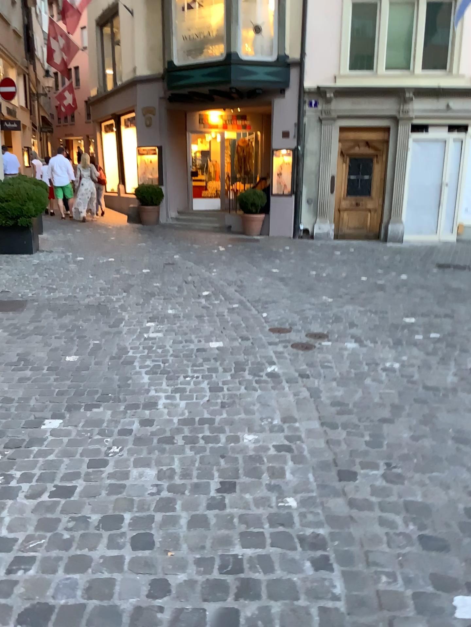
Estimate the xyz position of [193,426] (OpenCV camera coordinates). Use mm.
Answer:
(-216, 636, 2764)

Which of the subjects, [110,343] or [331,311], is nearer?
[110,343]

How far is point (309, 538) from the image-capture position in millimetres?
1908

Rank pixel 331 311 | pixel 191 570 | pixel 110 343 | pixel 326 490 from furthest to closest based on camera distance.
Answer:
pixel 331 311, pixel 110 343, pixel 326 490, pixel 191 570

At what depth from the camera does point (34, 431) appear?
2.66 m

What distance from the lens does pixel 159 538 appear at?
6.22 feet

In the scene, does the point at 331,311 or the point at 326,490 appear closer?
the point at 326,490

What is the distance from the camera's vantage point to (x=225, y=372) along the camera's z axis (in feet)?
11.6

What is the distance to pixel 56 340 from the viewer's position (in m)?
4.12

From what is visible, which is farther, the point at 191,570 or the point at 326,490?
the point at 326,490

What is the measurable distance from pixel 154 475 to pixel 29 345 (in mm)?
2124

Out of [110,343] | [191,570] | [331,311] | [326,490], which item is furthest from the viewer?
[331,311]

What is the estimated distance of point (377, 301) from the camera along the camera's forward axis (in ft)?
16.3

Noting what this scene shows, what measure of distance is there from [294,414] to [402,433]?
583 mm

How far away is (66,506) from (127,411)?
35.0 inches

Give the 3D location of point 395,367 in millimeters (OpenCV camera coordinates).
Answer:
(1107, 420, 3594)

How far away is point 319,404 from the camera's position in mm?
3066

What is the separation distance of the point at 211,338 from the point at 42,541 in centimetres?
252

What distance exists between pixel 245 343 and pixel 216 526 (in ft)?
7.43

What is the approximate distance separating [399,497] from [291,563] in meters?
0.65

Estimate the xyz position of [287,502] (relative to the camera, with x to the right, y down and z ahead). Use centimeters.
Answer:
(21, 80, 212)

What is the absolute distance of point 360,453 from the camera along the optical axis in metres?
2.52

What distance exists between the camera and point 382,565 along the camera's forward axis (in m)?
1.78
